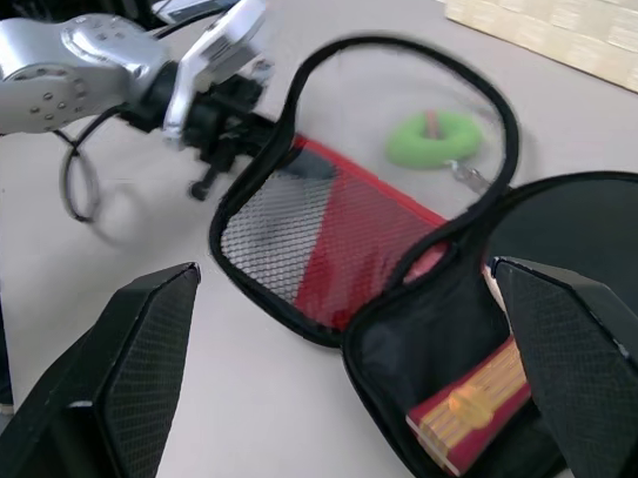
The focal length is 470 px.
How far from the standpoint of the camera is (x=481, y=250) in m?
0.30

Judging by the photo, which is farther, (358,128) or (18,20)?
(358,128)

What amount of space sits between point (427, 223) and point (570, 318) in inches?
9.66

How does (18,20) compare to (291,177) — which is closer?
(18,20)

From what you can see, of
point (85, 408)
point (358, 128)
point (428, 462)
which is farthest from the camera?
point (358, 128)

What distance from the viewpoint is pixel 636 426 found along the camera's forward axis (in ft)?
0.21

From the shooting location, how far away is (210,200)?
1.181 feet

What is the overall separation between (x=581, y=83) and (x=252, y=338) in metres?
0.39

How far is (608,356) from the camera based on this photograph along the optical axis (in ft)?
0.23

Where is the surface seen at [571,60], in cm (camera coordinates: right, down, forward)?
(24.5, -17.4, 45.7)

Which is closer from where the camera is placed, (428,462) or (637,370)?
(637,370)

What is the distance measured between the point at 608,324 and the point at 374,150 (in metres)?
0.32

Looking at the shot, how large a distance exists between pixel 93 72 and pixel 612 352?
300mm

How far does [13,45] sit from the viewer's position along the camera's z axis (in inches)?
9.93

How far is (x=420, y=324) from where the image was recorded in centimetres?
26.7

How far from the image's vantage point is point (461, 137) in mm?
383

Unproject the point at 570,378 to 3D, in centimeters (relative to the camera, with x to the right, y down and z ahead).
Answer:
(4.2, 2.3, 7.9)

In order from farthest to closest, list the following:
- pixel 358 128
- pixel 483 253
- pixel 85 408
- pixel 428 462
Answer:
pixel 358 128 > pixel 483 253 > pixel 428 462 > pixel 85 408

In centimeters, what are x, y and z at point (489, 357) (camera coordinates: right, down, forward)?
(8.9, 6.2, 24.8)

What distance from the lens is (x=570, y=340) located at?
79 millimetres

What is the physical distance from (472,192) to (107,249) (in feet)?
0.89

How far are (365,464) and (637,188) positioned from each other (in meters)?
0.26

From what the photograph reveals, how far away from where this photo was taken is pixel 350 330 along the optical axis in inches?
10.50
